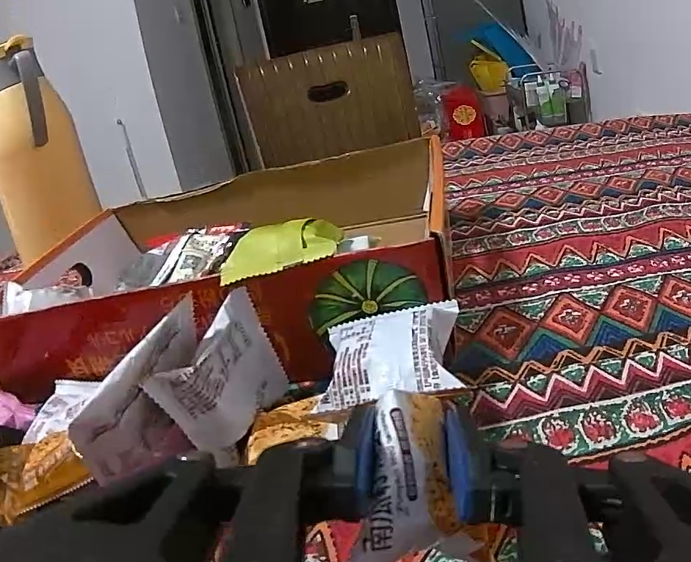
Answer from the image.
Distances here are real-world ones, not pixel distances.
Query: Based on this photo, what's the distance between the spot at (614,245) and the spot at (586,243)? Answer in a sentence.
Result: As the crow flies, the spot at (614,245) to the spot at (586,243) is 2.1 centimetres.
Query: Who is nearer to the camera, the spot at (664,77) or the spot at (614,245)? Answer in a sentence.
Result: Of the two, the spot at (664,77) and the spot at (614,245), the one nearest the camera is the spot at (614,245).
Query: Compute the depth of the spot at (13,225) in camera coordinates. Answer in a sentence.
Result: The range from the camera to the spot at (13,225) is 65.2 centimetres.
Query: Find the depth of the spot at (586,243). Answer in a sentence.
Result: The spot at (586,243) is at a depth of 35.6 centimetres.
